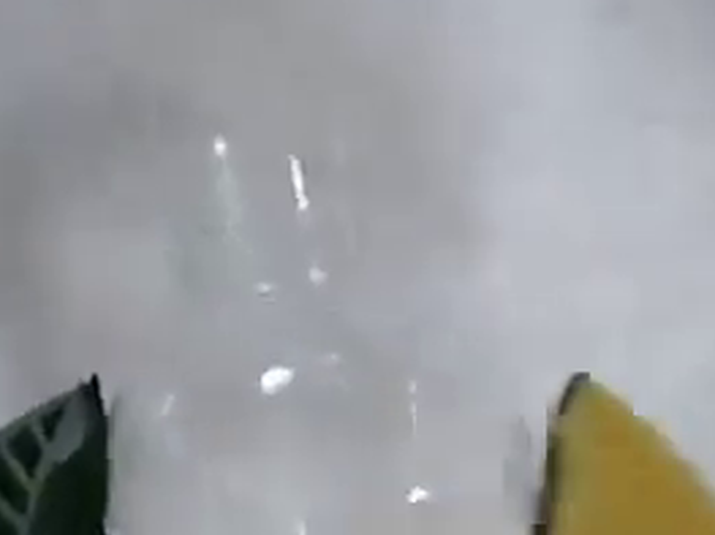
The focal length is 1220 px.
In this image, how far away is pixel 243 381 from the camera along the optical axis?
0.492 feet

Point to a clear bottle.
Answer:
(281, 335)

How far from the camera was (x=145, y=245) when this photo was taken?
14.2 centimetres

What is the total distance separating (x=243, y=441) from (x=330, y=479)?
0.041 ft

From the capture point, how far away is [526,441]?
0.528ft

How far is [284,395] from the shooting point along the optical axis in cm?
15.2

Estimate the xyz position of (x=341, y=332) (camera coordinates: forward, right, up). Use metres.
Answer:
(0.151, -0.002, -0.008)

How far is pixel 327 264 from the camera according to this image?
148 mm

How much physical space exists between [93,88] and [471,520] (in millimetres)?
74

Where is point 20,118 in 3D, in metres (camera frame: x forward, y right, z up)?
(0.134, -0.038, 0.017)

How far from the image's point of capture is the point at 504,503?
16.3 centimetres

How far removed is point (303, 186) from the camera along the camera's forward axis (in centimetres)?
14.5

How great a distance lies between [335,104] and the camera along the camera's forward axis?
0.142 metres

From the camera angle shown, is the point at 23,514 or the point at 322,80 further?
the point at 322,80

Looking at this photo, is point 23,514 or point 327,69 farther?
point 327,69

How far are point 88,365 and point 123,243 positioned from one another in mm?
16

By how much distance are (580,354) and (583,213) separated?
1.8 cm
